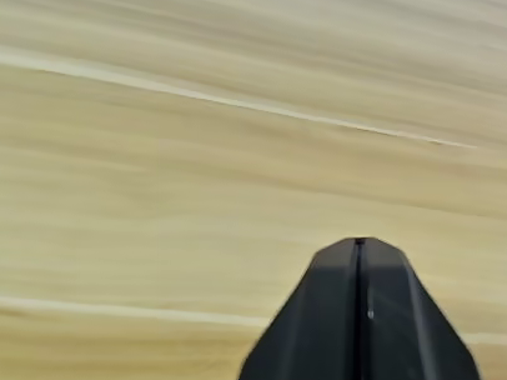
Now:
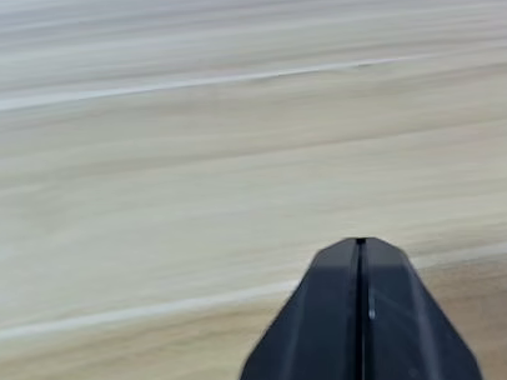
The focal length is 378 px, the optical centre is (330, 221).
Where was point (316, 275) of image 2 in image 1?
on the gripper
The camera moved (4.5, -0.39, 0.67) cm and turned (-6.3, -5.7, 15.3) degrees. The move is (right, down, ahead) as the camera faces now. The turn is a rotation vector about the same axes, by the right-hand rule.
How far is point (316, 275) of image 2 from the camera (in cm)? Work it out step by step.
In image 1: it moves with the camera, so can't triangulate
Depth ≈ 7.5 cm
